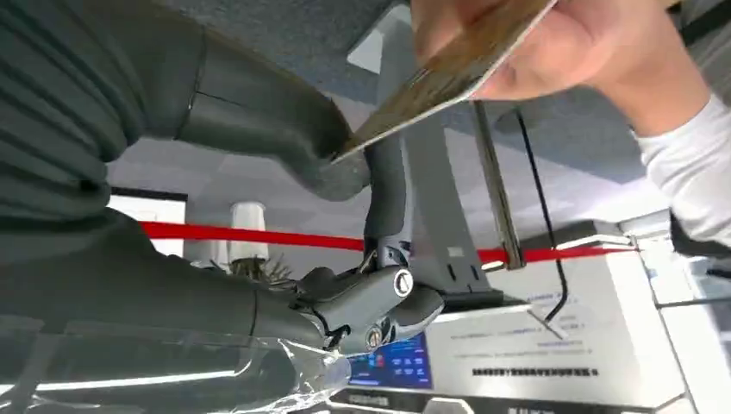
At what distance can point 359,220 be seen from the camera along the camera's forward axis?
3810 mm

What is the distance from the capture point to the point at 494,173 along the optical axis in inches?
57.37

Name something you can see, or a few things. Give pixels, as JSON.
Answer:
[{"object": "card", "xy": [449, 78]}]

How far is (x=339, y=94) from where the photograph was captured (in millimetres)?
1761
